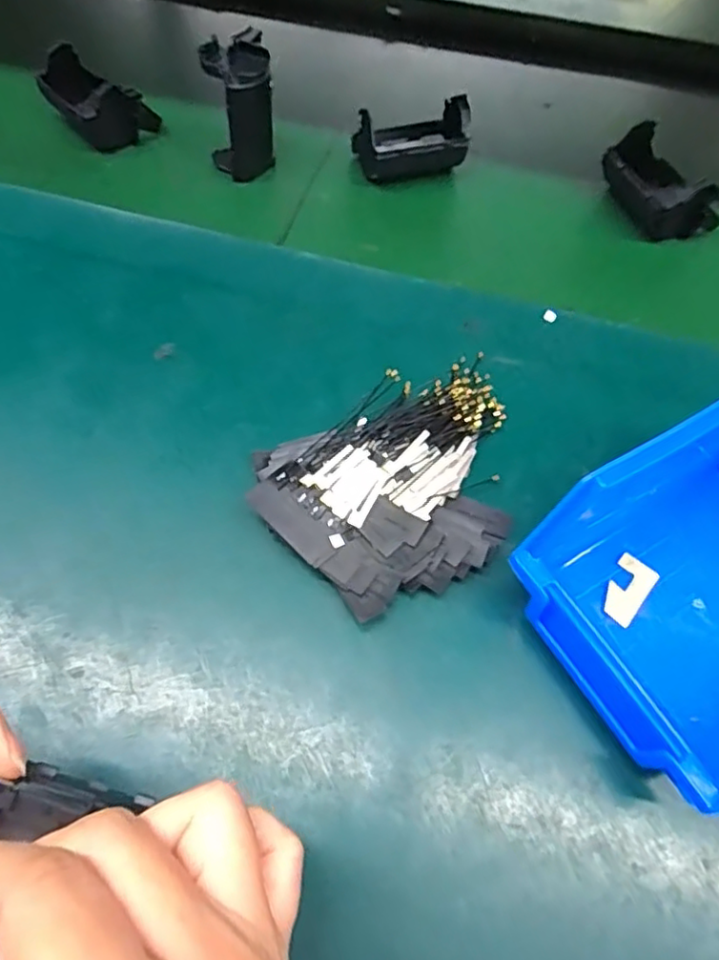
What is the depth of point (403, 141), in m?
0.394
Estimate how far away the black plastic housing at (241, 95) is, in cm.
38.8
